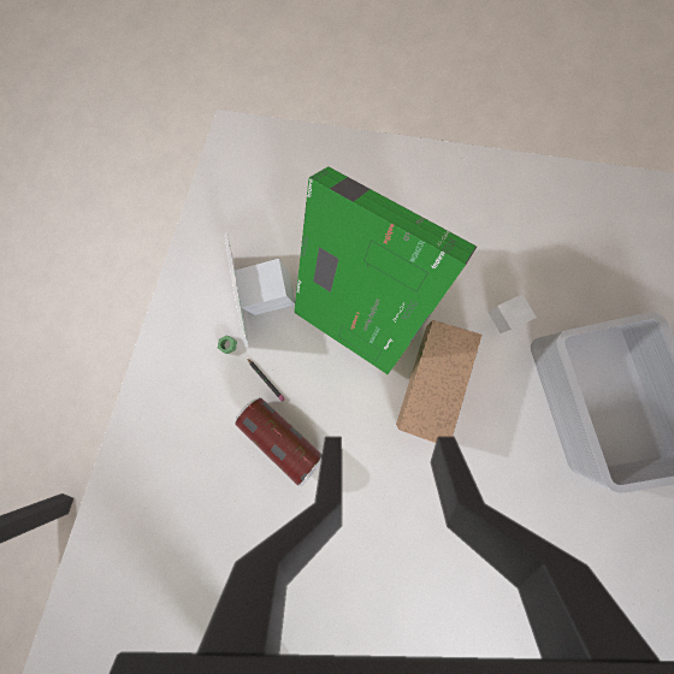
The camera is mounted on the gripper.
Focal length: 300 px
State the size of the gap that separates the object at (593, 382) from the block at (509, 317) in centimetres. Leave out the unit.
2.8
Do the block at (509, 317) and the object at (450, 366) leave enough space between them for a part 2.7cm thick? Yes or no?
Yes.
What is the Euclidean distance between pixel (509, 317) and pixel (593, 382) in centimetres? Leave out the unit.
14.6
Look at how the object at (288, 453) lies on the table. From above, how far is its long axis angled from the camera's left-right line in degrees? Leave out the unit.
40
